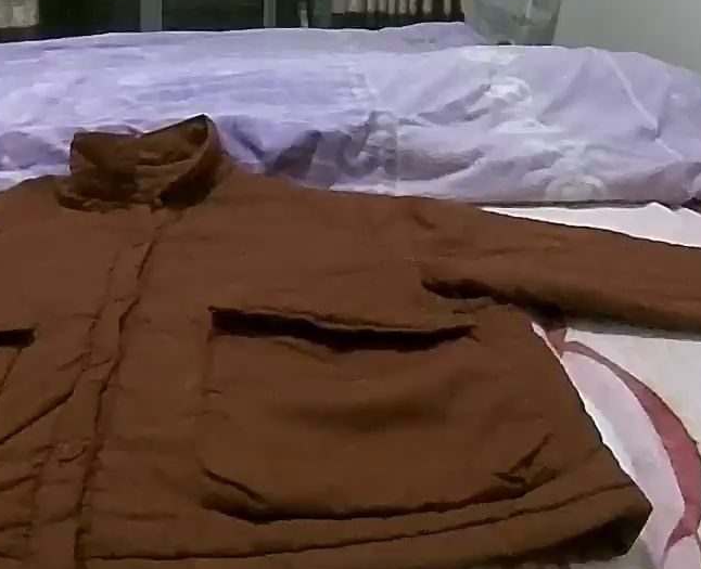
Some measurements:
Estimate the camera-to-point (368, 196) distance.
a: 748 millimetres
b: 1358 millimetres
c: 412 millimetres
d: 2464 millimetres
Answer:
a
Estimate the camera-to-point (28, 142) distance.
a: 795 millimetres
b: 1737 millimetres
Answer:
a
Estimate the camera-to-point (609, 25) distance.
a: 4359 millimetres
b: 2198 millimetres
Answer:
b
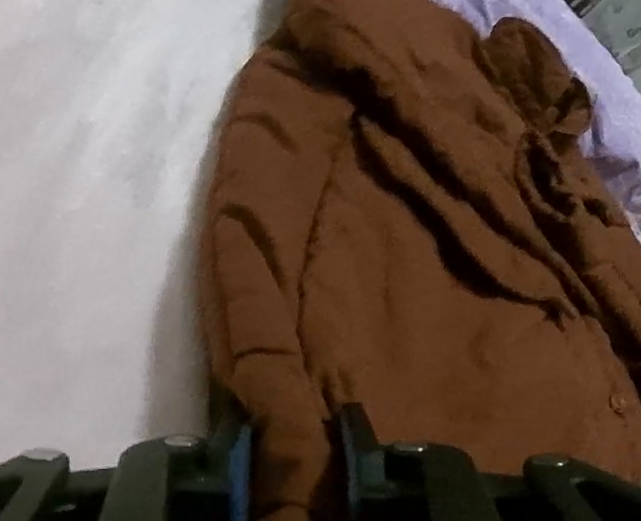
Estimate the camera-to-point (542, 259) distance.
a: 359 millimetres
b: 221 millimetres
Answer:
a
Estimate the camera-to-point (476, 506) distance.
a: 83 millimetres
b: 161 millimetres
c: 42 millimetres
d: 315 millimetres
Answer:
a
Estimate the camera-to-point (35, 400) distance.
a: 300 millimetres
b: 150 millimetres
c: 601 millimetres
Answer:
b
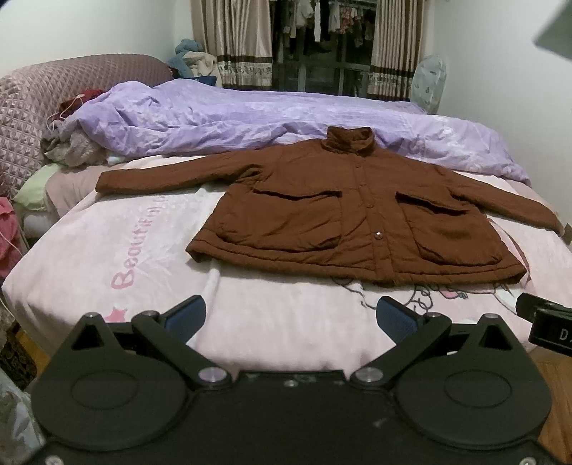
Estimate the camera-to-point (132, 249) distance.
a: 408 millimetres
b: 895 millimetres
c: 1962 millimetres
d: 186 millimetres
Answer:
a
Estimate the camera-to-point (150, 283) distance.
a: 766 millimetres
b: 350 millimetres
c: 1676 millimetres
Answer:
b
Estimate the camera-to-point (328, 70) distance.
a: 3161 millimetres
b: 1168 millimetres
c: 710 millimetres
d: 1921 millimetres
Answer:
a
